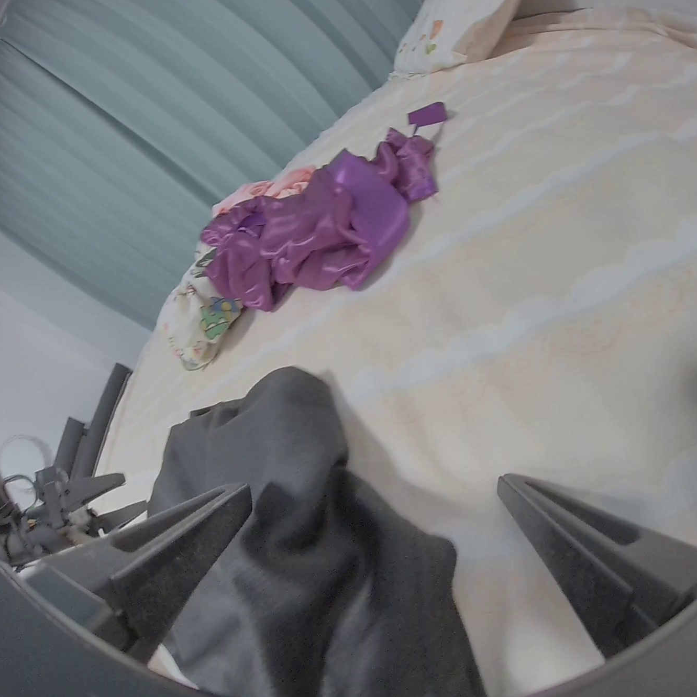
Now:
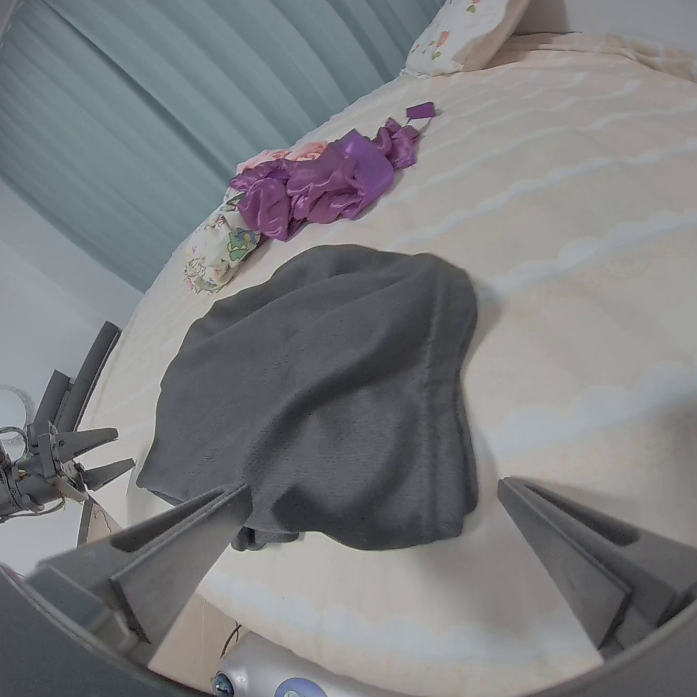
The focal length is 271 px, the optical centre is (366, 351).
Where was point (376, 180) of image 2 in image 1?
[384, 227]
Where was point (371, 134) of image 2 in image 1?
[368, 153]
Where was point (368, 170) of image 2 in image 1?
[370, 211]
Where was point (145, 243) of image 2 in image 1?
[147, 282]
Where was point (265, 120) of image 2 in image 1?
[252, 145]
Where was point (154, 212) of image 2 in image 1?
[152, 250]
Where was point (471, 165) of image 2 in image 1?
[534, 199]
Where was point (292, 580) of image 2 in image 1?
out of view
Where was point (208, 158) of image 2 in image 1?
[199, 191]
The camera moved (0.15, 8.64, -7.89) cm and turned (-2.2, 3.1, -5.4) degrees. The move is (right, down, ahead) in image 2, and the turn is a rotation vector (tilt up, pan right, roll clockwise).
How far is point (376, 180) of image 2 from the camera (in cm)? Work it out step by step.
In image 1: (384, 227)
Lens distortion: too large to triangulate
Depth by eye ≈ 25.3 cm
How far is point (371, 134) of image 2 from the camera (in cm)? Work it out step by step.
In image 1: (368, 153)
Lens distortion: too large to triangulate
Depth by eye ≈ 41.1 cm
